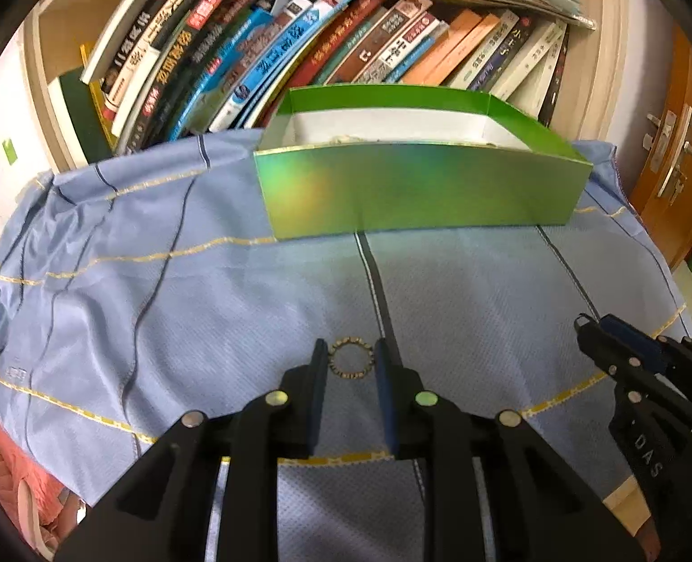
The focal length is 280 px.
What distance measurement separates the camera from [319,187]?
0.169m

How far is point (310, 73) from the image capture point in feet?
0.864

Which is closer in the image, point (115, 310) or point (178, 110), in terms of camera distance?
point (115, 310)

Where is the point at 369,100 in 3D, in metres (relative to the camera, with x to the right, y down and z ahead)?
(0.029, -0.223, 0.290)

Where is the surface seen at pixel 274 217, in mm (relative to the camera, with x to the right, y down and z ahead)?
(-50, -44, 186)

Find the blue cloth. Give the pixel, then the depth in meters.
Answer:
[462, 283], 0.172 meters

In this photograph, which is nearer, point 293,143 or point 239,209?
point 239,209

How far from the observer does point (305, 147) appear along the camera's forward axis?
0.482 ft

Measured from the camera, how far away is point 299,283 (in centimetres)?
17.7

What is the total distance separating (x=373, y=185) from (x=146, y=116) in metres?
0.295

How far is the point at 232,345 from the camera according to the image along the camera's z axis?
0.150 meters

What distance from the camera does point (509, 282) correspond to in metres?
0.171

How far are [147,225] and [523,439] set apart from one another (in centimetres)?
33.2

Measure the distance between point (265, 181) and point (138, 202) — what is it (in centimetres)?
23.9

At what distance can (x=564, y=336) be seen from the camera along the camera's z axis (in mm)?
141

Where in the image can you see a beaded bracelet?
(352, 358)

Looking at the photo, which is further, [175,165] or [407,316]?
[175,165]

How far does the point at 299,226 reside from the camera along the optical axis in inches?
7.62

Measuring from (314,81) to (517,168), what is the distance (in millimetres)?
260
